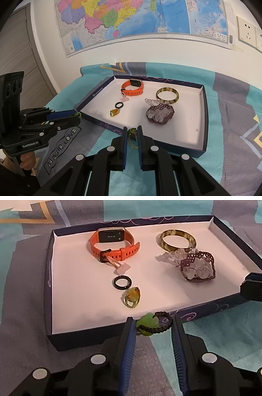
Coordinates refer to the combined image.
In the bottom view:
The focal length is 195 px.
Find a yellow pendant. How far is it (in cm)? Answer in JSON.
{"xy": [131, 297], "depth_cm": 21.5}
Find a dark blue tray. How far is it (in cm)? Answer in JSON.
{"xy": [49, 271], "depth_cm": 21.2}
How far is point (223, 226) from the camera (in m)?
0.340
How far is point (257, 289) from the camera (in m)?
0.155
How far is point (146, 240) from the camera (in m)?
0.315
